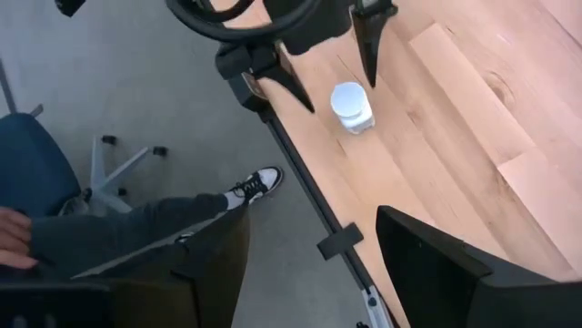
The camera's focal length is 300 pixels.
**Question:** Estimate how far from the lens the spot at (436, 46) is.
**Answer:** The spot at (436, 46) is at a depth of 371 mm.

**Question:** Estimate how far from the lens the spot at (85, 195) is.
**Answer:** The spot at (85, 195) is at a depth of 1542 mm.

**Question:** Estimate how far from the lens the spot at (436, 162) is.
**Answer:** The spot at (436, 162) is at a depth of 363 mm.

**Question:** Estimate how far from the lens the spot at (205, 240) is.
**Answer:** The spot at (205, 240) is at a depth of 76 mm.

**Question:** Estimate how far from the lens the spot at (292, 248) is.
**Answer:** The spot at (292, 248) is at a depth of 1299 mm.

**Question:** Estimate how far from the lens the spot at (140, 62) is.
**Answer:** The spot at (140, 62) is at a depth of 1668 mm.

